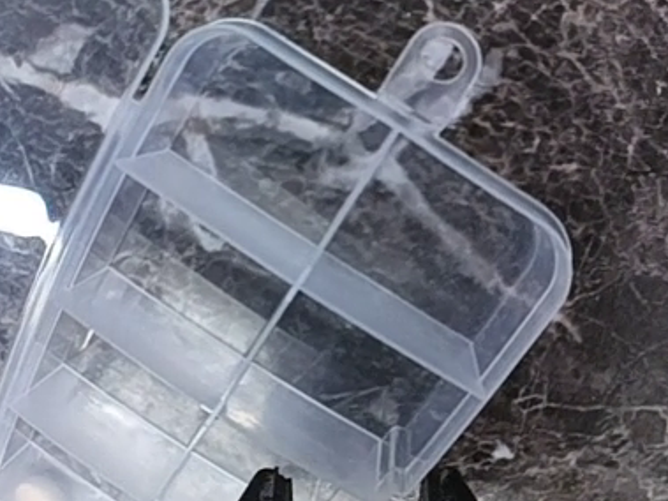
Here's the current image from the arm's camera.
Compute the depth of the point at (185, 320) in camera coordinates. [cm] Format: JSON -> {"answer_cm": 11}
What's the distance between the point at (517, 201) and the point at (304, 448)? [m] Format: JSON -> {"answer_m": 0.06}
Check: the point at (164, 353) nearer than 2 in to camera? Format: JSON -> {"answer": false}
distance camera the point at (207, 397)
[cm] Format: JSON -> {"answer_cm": 11}
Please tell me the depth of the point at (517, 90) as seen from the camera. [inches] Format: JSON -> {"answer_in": 4}
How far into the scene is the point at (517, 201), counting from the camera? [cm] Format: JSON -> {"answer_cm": 9}
